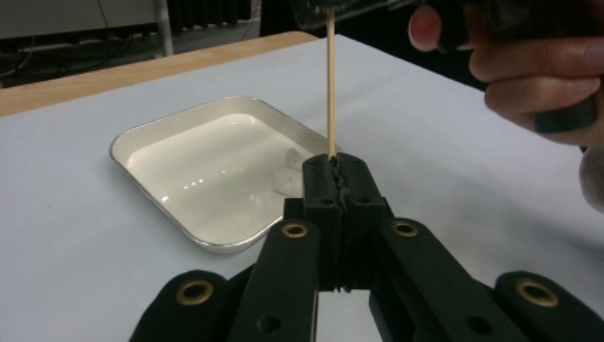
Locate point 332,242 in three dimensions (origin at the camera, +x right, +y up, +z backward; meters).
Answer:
(0.008, -0.018, -0.079)

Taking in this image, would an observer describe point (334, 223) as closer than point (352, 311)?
Yes

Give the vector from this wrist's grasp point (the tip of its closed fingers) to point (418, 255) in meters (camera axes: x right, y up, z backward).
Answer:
(0.014, -0.010, 0.050)

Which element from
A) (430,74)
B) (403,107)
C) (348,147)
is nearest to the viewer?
(348,147)

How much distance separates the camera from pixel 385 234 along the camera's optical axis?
71 mm

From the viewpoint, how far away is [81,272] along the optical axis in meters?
0.18

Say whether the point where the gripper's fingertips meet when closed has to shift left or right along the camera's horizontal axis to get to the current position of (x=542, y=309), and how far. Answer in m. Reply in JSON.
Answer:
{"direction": "right", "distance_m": 0.031}

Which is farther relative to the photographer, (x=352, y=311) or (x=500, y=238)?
(x=500, y=238)

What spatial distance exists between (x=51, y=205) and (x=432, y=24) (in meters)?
0.26

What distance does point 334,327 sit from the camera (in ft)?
0.58

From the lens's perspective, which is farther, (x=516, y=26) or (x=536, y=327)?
(x=516, y=26)

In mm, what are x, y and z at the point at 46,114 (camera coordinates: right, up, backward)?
(-239, 53, -287)

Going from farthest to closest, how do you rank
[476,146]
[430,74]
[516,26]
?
1. [430,74]
2. [476,146]
3. [516,26]

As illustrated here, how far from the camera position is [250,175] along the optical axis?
0.26m

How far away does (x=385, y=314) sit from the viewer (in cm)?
7.0

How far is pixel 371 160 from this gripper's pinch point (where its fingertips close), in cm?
19.8

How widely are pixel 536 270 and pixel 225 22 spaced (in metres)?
2.53

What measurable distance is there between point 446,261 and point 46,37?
85.37 inches

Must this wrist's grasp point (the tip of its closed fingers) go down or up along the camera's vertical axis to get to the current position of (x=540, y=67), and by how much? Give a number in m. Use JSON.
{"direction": "up", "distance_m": 0.055}

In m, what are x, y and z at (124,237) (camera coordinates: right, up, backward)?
(-0.116, -0.043, -0.202)

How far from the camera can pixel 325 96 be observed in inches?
15.36

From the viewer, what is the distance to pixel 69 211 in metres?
0.21

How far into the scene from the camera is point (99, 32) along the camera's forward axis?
5.769 feet

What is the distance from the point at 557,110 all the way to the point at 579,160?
290mm

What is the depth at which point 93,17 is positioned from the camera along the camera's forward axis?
1397mm

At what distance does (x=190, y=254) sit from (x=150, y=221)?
41 millimetres

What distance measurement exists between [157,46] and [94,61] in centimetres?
38.2
